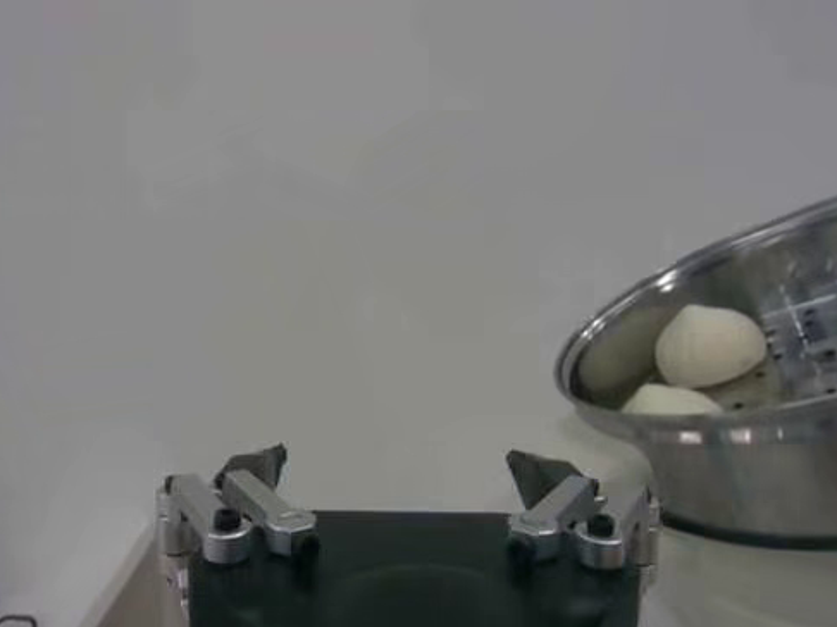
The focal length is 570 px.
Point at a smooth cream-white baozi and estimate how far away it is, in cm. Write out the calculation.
Location: (712, 347)
Endpoints: (710, 307), (710, 384)
Size in the image = 384 - 307 = 77 px
True size ≈ 6.0 cm
Distance from the camera = focal length * true size / size in the image = 570 * 6.0 / 77 = 44.4 cm
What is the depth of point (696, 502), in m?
0.292
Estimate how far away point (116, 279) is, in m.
0.633
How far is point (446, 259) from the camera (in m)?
0.651
